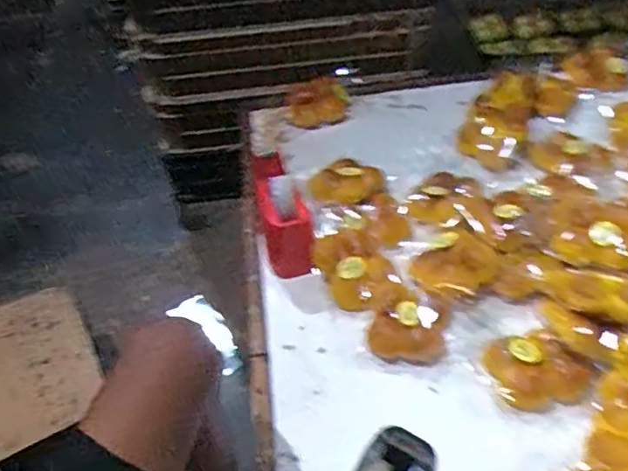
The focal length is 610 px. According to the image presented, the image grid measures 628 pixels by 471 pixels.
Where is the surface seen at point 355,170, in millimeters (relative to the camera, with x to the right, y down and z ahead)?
(67, -102, 981)

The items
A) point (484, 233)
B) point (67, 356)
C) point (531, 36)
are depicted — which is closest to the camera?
point (484, 233)

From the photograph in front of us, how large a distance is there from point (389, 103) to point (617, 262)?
595 mm

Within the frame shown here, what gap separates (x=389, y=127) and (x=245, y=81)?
29.3cm

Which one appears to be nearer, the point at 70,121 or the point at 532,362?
the point at 532,362

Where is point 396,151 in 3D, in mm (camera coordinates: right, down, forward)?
(167, -168, 1242)

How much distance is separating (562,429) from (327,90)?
758mm

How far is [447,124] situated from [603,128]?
298 mm

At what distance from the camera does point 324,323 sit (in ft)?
2.803

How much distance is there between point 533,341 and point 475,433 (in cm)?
14.3

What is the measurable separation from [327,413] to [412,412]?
10.6cm

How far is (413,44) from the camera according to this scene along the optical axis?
1.245 meters

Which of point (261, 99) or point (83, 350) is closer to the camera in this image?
point (83, 350)

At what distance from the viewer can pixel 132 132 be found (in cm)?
125.6

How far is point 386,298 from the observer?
2.793 ft

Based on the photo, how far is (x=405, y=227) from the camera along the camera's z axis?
3.098 ft

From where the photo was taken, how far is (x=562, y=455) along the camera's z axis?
0.668 metres

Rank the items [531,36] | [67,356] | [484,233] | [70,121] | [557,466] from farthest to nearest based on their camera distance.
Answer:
[531,36] → [70,121] → [67,356] → [484,233] → [557,466]

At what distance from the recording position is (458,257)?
0.868 m

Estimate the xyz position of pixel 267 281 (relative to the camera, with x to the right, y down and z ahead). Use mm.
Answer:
(-68, 68, 900)

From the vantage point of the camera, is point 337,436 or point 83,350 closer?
point 337,436

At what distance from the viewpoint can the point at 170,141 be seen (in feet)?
4.188

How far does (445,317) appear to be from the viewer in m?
0.820
